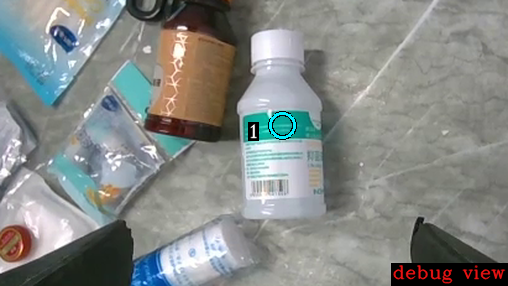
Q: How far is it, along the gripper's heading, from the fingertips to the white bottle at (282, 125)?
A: Close to 3.7 inches.
